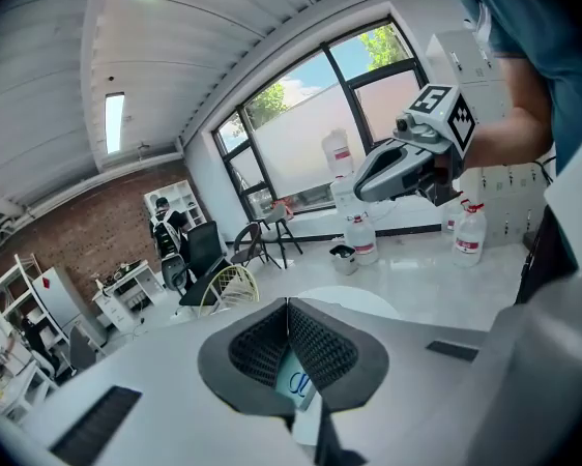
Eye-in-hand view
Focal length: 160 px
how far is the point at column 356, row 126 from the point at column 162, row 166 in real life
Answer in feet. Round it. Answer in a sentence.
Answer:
Measured in 3D, the distance from the point at column 162, row 166 to the point at column 356, row 126 is 14 feet.
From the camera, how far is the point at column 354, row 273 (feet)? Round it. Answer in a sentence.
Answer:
The depth of the point at column 354, row 273 is 5 feet.
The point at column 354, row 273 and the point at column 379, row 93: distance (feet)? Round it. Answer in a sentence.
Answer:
Taking depth into account, the point at column 354, row 273 and the point at column 379, row 93 are 8 feet apart.
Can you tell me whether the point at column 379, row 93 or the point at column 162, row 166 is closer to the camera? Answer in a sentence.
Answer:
Comparing the point at column 379, row 93 with the point at column 162, row 166, the nearer to the camera is the point at column 379, row 93.
